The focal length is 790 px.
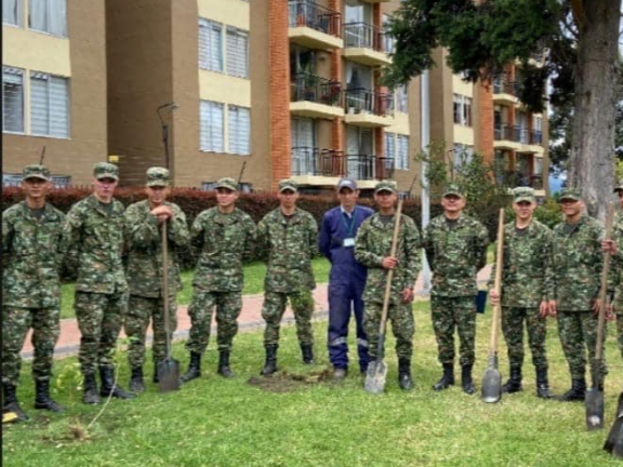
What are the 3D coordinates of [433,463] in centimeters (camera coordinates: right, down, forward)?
(92, 175, 597)

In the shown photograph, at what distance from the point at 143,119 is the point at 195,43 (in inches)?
111

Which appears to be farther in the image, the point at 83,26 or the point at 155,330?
the point at 83,26

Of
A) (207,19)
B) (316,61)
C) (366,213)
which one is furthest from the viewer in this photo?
(316,61)

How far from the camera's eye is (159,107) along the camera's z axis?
954 inches

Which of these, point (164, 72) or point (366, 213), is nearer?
point (366, 213)

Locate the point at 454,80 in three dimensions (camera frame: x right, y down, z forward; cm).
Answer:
(754, -808, 4138)

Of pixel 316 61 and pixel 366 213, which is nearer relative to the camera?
pixel 366 213

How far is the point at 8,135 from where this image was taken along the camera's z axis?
19507 mm

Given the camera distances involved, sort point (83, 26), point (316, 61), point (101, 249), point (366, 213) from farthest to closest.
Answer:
point (316, 61)
point (83, 26)
point (366, 213)
point (101, 249)

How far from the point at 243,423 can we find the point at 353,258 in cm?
300

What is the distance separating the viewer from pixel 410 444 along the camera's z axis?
256 inches

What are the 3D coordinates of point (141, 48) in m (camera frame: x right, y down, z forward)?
(-5.06, -5.55, 24.50)

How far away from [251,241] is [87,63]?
46.5ft

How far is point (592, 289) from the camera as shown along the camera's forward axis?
25.8 ft

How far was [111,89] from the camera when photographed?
25.1 m

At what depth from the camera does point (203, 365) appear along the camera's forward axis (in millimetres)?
10081

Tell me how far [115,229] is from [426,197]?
34.2 ft

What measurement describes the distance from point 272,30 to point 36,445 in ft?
76.4

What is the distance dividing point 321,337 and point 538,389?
4624 millimetres

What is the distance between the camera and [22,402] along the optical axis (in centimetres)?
817

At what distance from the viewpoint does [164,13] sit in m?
24.0

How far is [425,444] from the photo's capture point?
21.2ft
